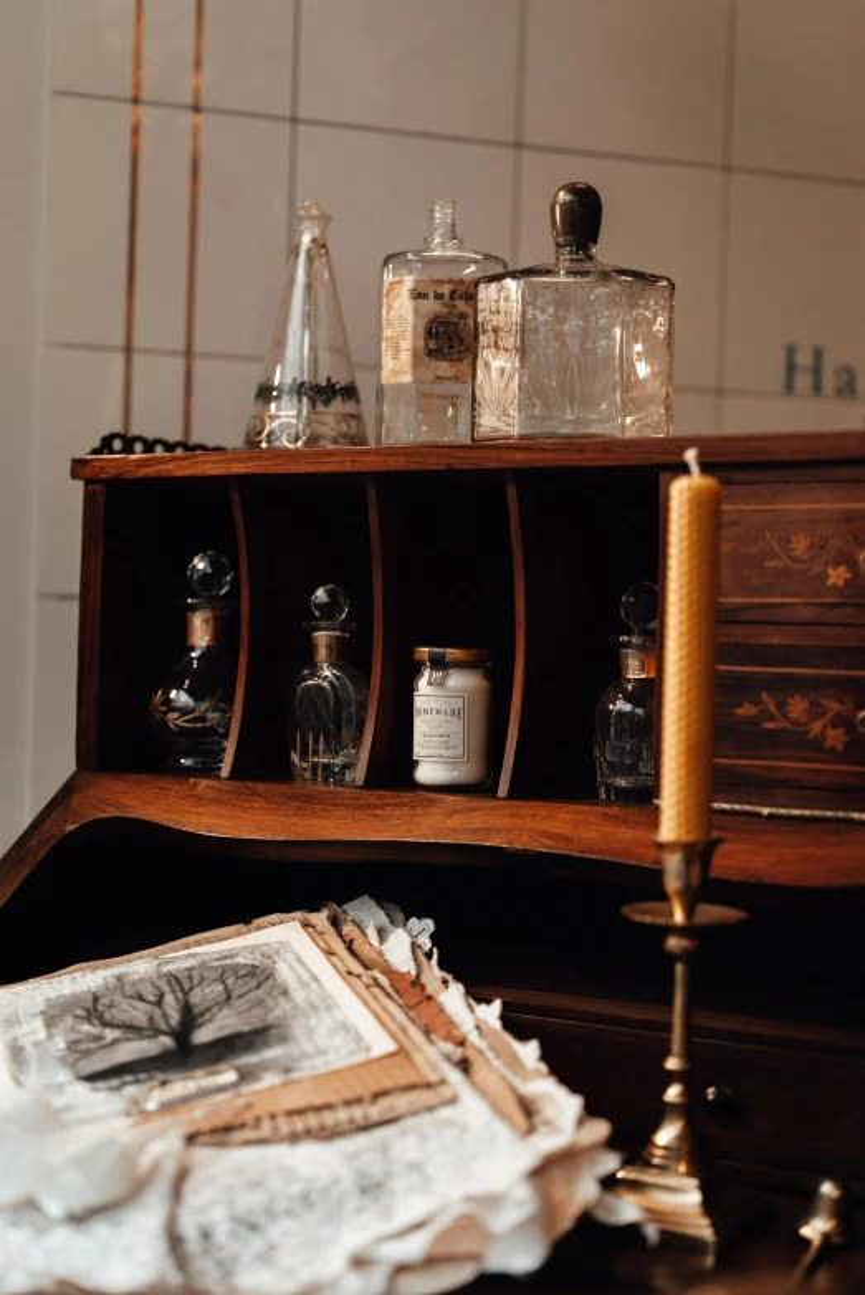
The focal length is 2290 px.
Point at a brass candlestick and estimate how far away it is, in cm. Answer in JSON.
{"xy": [673, 1138], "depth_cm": 115.0}
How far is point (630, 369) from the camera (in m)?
1.356
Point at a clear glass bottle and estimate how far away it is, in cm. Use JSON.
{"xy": [574, 341], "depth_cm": 135.0}
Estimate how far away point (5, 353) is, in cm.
163.8
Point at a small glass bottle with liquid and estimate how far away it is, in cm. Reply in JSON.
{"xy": [430, 336], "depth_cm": 140.4}
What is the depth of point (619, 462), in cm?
126.7
